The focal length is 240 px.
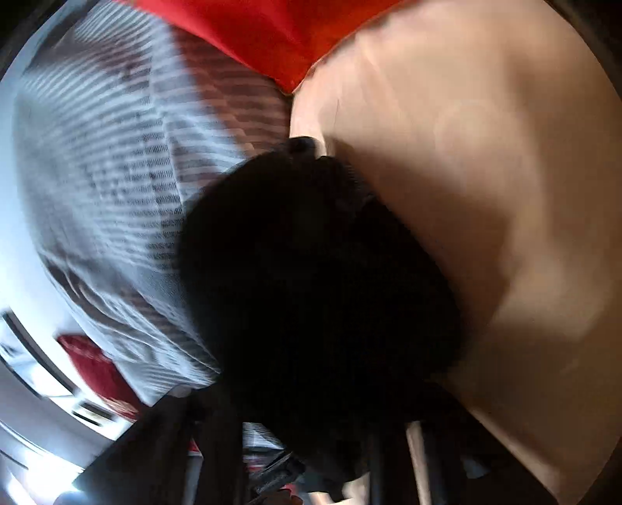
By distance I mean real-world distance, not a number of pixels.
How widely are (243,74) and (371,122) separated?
0.123 metres

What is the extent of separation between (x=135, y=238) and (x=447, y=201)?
0.289 metres

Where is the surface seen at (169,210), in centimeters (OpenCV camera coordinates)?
(-13.3, -5.3, 20.2)

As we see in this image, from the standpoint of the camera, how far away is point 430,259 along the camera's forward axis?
0.273 feet

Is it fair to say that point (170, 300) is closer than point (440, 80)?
No

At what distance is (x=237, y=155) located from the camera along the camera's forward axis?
170mm

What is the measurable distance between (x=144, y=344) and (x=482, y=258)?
0.535m

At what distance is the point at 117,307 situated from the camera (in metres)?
0.317

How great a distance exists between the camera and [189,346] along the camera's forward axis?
1.114 ft

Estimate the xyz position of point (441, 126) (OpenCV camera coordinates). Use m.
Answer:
(0.046, -0.048, 0.063)

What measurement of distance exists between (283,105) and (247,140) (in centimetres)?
4.5

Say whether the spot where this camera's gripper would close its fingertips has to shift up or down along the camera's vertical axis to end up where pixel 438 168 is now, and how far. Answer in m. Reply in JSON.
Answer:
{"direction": "up", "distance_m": 0.071}

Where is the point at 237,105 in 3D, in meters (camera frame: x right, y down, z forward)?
(-0.054, -0.123, 0.149)

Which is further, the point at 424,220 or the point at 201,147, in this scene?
the point at 201,147

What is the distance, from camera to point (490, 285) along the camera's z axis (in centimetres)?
6.1

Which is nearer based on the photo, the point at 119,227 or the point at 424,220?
the point at 424,220

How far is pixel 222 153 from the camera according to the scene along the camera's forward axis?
171 millimetres

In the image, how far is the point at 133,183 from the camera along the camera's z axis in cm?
18.3

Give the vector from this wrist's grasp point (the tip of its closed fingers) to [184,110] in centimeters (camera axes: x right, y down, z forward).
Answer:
(-9.6, -15.6, 1.0)

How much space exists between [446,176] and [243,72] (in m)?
0.169

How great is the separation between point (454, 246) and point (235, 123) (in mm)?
168

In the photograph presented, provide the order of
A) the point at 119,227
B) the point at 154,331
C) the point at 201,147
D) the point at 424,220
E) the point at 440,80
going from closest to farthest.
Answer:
the point at 440,80, the point at 424,220, the point at 201,147, the point at 119,227, the point at 154,331

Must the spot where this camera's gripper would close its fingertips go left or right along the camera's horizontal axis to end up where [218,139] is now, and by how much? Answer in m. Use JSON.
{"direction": "left", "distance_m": 0.070}

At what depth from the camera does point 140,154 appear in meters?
0.165

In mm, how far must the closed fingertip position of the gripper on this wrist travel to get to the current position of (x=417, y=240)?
75

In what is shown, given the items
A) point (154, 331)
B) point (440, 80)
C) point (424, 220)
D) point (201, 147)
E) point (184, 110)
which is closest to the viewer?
point (440, 80)

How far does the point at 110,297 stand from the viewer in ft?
0.989
